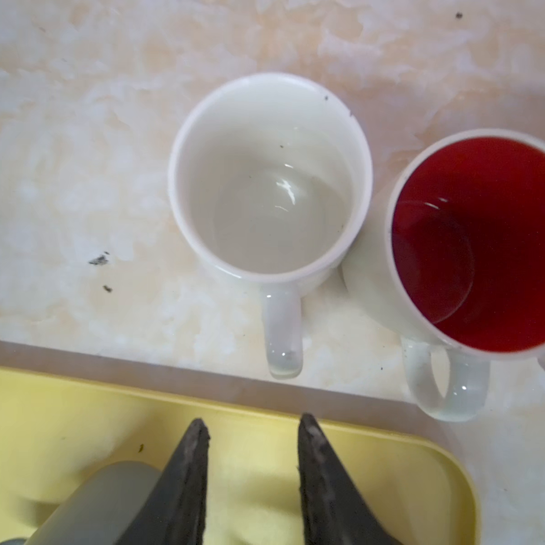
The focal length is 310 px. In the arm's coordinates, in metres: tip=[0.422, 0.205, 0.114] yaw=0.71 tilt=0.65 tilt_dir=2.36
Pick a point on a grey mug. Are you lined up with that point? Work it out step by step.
Grey mug: pixel (101, 505)
Going straight down, the gripper lands at: (264, 379)
Error right in the image ≈ -0.082 m
Error up in the image ≈ -0.052 m
Image right, in the arm's axes = (cos(yaw), sin(yaw)) = (cos(0.71), sin(0.71)) = (0.758, 0.652)
Image up, in the arm's axes = (-sin(yaw), cos(yaw)) = (-0.652, 0.758)
Move = error right × image right + error up × image up = -0.082 × (0.758, 0.652) + (-0.052) × (-0.652, 0.758) = (-0.028, -0.093) m
Goal = tip + move = (0.422, 0.205) + (-0.028, -0.093) = (0.394, 0.112) m
Distance to move = √((-0.028)² + (-0.093)²) = 0.097 m
Lined up (within 0.02 m)? 0.097 ≥ 0.02, so no
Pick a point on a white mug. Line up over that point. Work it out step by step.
White mug: pixel (266, 188)
Going straight down, the gripper lands at: (264, 379)
Error right in the image ≈ 0.002 m
Error up in the image ≈ 0.116 m
Image right, in the arm's axes = (cos(yaw), sin(yaw)) = (cos(0.71), sin(0.71)) = (0.758, 0.652)
Image up, in the arm's axes = (-sin(yaw), cos(yaw)) = (-0.652, 0.758)
Move = error right × image right + error up × image up = 0.002 × (0.758, 0.652) + 0.116 × (-0.652, 0.758) = (-0.074, 0.089) m
Goal = tip + move = (0.422, 0.205) + (-0.074, 0.089) = (0.348, 0.294) m
Distance to move = √((-0.074)² + 0.089²) = 0.116 m
Lined up before moving (within 0.02 m)? 0.116 ≥ 0.02, so no
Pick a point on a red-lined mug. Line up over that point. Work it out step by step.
Red-lined mug: pixel (488, 245)
Going straight down, the gripper lands at: (264, 379)
Error right in the image ≈ 0.127 m
Error up in the image ≈ 0.073 m
Image right, in the arm's axes = (cos(yaw), sin(yaw)) = (cos(0.71), sin(0.71)) = (0.758, 0.652)
Image up, in the arm's axes = (-sin(yaw), cos(yaw)) = (-0.652, 0.758)
Move = error right × image right + error up × image up = 0.127 × (0.758, 0.652) + 0.073 × (-0.652, 0.758) = (0.049, 0.138) m
Goal = tip + move = (0.422, 0.205) + (0.049, 0.138) = (0.471, 0.343) m
Distance to move = √(0.049² + 0.138²) = 0.146 m
Lined up before moving (within 0.02 m)? 0.146 ≥ 0.02, so no
